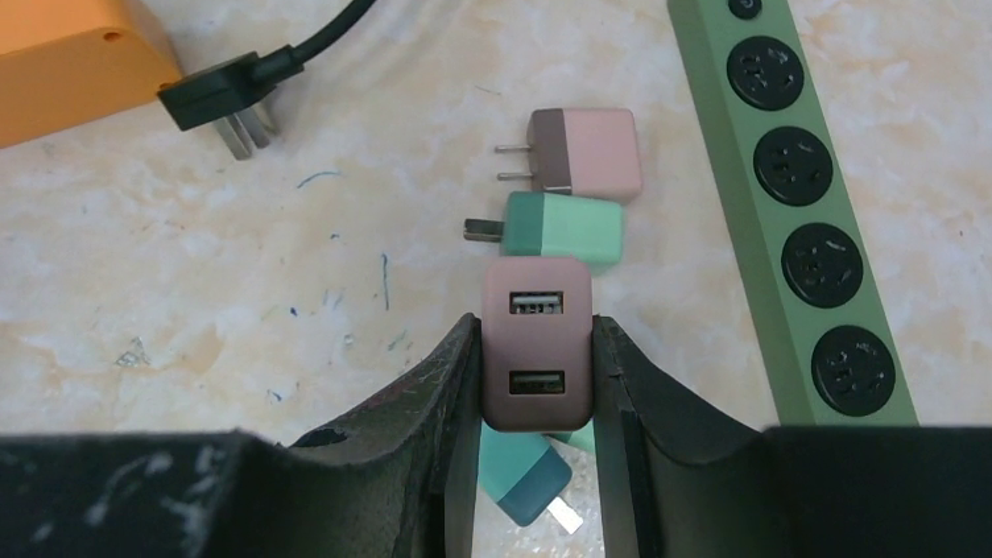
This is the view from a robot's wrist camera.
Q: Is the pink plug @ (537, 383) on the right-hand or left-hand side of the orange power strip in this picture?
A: right
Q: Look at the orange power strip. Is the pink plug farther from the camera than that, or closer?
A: closer
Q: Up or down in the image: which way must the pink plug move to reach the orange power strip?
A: up
